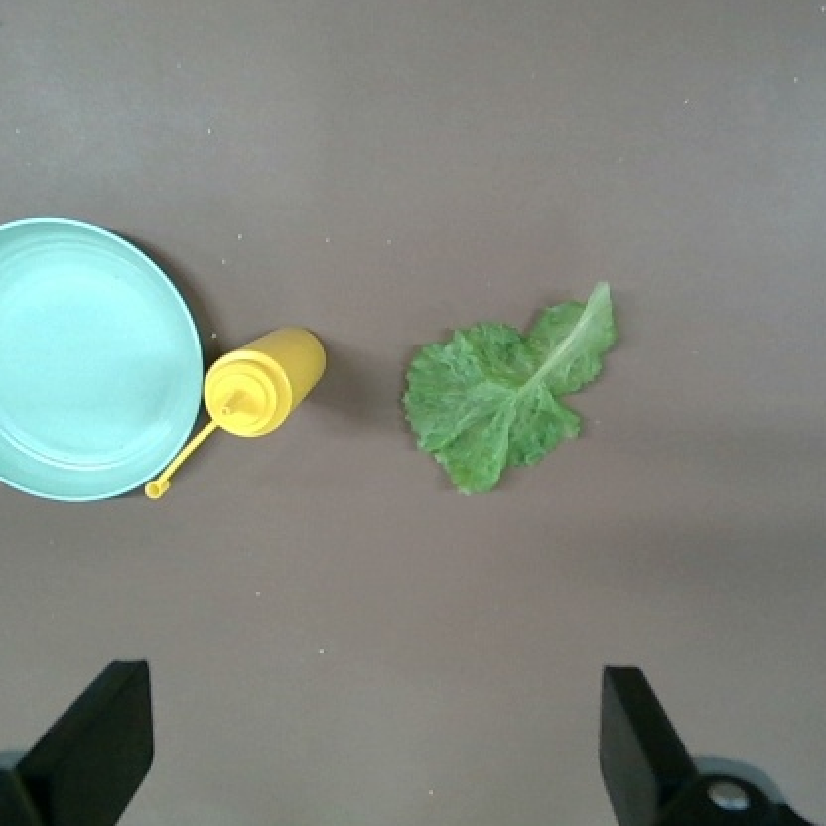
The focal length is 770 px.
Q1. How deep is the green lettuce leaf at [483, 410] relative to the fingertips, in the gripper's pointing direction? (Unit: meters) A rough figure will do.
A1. That'd be 0.38 m.

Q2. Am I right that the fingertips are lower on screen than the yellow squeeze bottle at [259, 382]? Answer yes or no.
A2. Yes.

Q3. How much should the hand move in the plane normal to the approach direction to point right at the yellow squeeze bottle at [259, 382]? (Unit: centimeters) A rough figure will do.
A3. You'd move 8 cm left and 4 cm up.

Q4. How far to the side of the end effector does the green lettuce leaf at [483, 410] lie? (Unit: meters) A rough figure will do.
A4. Close to 0.05 m right.

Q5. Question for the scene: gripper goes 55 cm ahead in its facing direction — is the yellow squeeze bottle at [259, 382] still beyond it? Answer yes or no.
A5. No.

